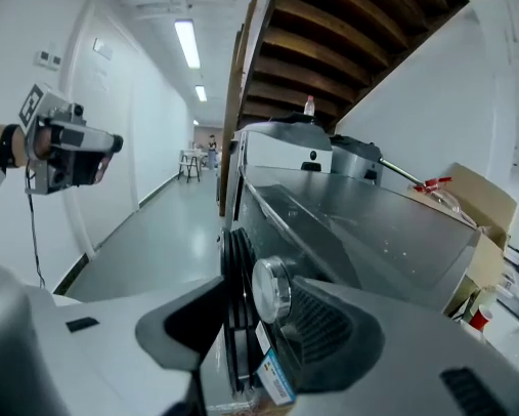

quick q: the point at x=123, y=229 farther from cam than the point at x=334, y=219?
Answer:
Yes
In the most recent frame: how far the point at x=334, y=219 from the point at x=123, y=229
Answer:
2.00 meters
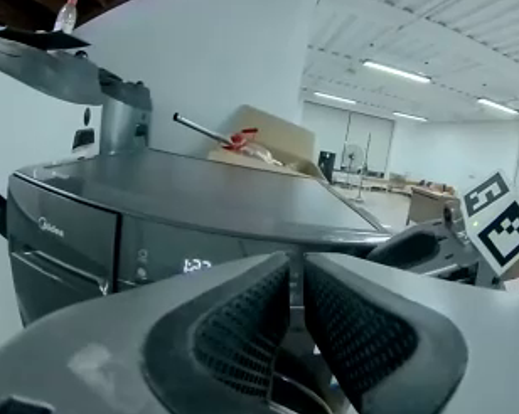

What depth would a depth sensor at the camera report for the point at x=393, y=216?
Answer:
4.39 meters
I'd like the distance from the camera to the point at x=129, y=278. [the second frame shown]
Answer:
0.33 meters
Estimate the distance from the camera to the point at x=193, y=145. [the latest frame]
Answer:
1.71 meters
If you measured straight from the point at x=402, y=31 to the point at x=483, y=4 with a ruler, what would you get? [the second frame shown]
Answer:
1.04 meters
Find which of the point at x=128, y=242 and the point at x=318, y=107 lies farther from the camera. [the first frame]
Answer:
The point at x=318, y=107
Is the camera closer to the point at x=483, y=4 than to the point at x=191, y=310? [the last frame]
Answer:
No
